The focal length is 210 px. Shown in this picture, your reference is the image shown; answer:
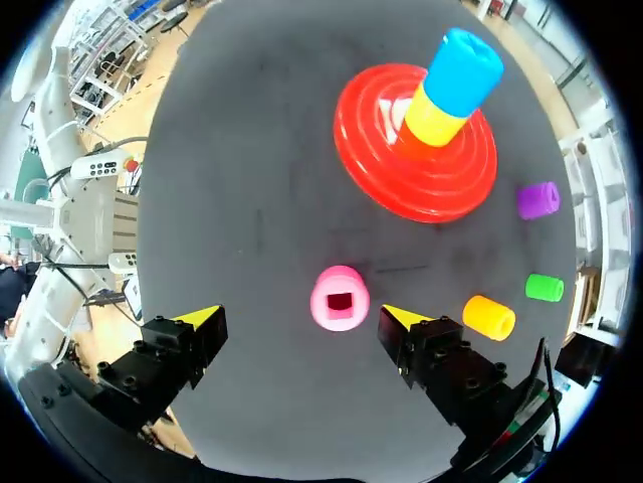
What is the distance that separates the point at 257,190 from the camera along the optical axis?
0.191 metres

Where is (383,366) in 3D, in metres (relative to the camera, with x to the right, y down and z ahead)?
(0.070, 0.125, 0.165)

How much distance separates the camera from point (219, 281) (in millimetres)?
195

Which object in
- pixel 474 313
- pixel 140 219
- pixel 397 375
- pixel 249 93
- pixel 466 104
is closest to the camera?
pixel 466 104

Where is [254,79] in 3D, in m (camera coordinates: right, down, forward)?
(-0.066, -0.184, 0.198)

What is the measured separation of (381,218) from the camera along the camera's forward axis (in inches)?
6.78

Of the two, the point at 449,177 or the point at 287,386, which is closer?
the point at 449,177

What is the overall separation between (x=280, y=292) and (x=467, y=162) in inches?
8.04

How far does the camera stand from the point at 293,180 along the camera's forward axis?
0.185 meters

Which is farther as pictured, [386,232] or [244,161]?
[244,161]

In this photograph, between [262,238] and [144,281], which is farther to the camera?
[144,281]

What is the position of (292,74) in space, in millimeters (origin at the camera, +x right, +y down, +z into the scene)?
(-19, -181, 190)

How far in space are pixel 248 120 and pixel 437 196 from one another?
19.6 cm

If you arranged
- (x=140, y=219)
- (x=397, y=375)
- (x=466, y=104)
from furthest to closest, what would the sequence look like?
(x=140, y=219)
(x=397, y=375)
(x=466, y=104)

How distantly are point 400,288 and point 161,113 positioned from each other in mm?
382

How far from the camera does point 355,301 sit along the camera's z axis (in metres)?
0.124

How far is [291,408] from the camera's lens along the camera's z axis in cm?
17.8

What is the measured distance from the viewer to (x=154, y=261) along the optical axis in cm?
21.2

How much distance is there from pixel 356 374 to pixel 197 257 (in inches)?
7.84

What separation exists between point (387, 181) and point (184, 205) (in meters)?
0.206

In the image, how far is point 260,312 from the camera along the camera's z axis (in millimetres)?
186

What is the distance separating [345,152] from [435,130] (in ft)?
0.256

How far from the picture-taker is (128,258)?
328 millimetres
